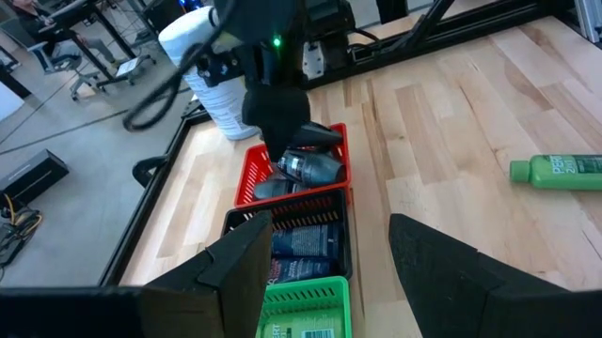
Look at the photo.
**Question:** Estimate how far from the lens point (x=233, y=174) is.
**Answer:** I'd say 0.543 metres.

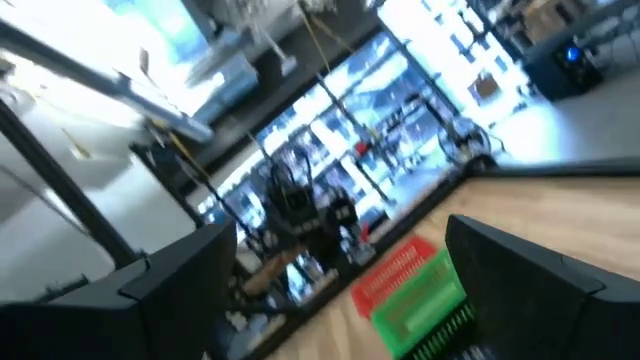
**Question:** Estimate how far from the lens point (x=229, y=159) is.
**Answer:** I'd say 3.992 metres.

